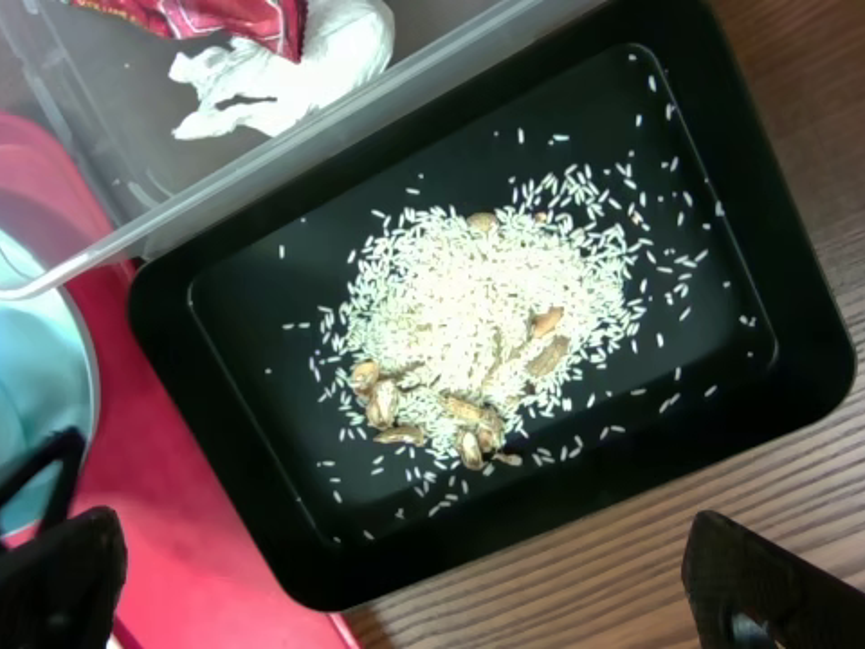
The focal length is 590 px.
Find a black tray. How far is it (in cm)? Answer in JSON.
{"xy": [218, 294], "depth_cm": 29.4}
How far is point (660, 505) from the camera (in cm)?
29.2
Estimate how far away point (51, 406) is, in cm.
31.3
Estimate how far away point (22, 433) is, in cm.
30.8
